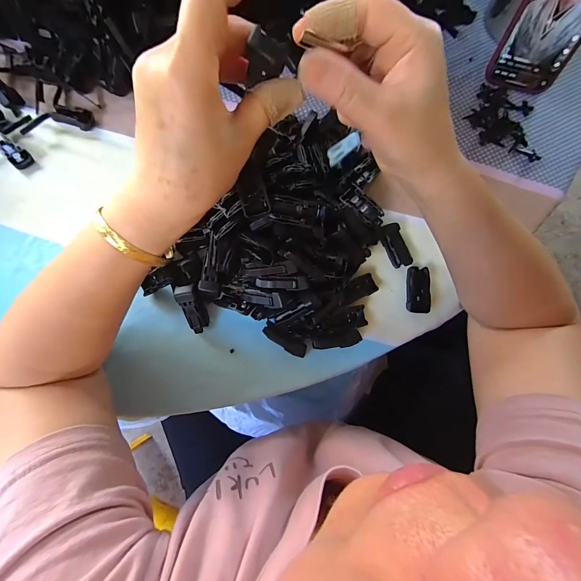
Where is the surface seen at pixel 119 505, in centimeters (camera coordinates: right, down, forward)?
(-10.4, 13.0, 18.4)

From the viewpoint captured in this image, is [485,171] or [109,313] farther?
[485,171]

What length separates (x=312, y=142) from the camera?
320mm

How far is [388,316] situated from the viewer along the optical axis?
1.030ft

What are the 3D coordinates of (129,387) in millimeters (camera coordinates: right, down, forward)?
(-157, 94, 297)

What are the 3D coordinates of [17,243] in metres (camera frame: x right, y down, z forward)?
(-0.289, -0.050, 0.323)

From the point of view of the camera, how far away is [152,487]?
3.248 feet

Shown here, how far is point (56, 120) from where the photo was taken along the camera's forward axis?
1.141 ft

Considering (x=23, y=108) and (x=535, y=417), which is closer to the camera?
(x=535, y=417)

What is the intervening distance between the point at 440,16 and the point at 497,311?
0.38 m

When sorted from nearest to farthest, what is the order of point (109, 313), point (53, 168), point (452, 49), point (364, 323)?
1. point (109, 313)
2. point (364, 323)
3. point (53, 168)
4. point (452, 49)

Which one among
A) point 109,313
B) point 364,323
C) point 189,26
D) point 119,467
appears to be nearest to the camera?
point 189,26

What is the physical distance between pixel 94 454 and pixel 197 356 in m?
0.12

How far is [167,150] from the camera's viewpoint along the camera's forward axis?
15.7 centimetres

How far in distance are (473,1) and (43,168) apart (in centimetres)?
57.6

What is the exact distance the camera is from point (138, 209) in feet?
0.60

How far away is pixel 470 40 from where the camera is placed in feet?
1.26

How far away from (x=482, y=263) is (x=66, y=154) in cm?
44.7

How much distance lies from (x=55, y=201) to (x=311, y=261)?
0.979 ft

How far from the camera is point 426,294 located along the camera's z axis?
1.000ft

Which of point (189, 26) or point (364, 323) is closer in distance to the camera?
point (189, 26)

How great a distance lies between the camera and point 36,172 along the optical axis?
339 mm

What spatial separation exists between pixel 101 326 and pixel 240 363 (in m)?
0.12
